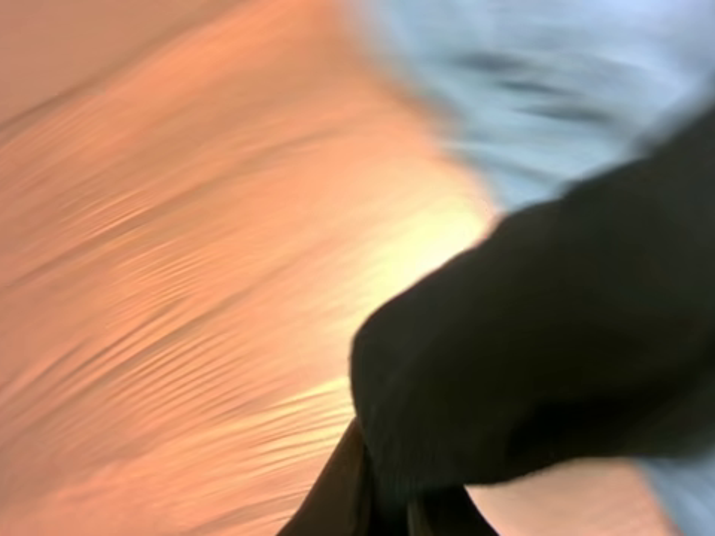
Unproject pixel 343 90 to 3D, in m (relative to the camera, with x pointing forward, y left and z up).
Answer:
(0.432, 0.012, 0.159)

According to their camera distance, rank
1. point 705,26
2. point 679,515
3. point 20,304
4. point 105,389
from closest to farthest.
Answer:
1. point 679,515
2. point 705,26
3. point 105,389
4. point 20,304

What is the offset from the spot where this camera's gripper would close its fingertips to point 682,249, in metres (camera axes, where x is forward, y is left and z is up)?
(0.230, -0.223, 0.048)

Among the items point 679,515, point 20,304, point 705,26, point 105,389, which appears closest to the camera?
point 679,515

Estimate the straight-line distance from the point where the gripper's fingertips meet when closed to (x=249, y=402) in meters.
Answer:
0.355

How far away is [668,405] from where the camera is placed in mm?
329

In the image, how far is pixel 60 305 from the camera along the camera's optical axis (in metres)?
0.490

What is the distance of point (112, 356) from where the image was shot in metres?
0.468

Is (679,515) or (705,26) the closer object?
(679,515)

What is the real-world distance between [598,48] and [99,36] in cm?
45.9

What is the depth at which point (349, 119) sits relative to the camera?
42.8 centimetres

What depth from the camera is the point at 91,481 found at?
46.0 centimetres

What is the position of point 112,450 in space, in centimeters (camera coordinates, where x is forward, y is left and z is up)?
(45.8, 22.5, -16.8)

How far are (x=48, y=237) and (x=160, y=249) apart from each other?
0.131 m

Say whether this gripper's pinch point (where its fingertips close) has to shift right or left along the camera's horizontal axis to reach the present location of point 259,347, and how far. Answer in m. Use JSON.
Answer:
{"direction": "left", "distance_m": 0.090}

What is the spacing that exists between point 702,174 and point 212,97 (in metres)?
0.421

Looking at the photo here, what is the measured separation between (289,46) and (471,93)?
0.177m

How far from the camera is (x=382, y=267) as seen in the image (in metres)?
0.406

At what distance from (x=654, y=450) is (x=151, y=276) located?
0.446 metres

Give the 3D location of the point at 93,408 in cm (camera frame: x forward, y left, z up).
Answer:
(46.8, 24.7, -13.2)

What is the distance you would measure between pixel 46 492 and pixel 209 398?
19.1 cm

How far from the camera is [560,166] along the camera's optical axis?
0.374 m

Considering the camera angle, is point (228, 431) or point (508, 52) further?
point (228, 431)

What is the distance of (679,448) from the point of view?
1.086ft

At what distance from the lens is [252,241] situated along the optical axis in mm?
441

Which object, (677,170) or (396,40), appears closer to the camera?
(677,170)

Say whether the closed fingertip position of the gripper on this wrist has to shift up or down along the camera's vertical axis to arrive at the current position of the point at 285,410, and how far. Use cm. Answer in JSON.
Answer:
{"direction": "down", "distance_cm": 8.7}
